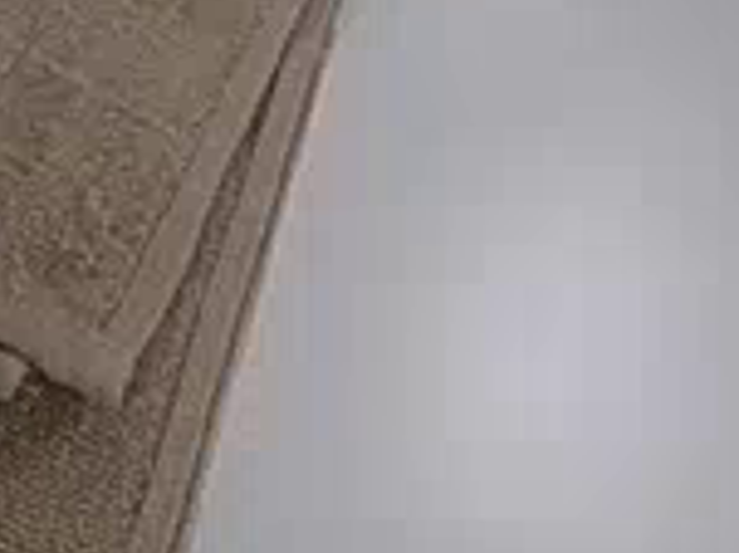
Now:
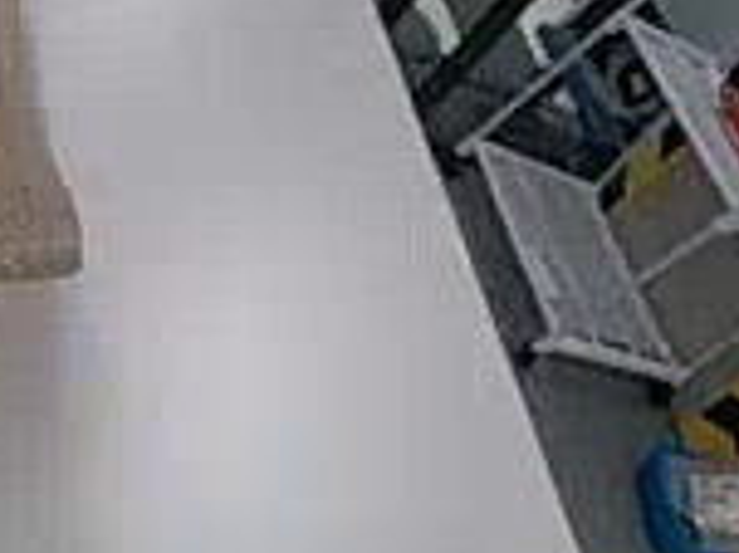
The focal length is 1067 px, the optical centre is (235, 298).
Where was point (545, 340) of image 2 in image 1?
out of view
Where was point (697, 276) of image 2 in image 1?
out of view
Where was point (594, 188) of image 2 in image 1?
out of view
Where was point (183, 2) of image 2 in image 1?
out of view
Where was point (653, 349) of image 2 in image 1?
out of view
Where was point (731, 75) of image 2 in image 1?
out of view
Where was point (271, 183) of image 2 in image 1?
out of view
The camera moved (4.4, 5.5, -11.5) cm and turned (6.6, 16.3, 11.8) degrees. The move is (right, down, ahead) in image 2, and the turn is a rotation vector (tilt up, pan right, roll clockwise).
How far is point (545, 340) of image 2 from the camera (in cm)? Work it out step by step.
Same point in image 1: out of view, so can't triangulate
Depth ~ 207.5 cm
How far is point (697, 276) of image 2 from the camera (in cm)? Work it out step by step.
Same point in image 1: out of view, so can't triangulate
Depth ~ 224.8 cm
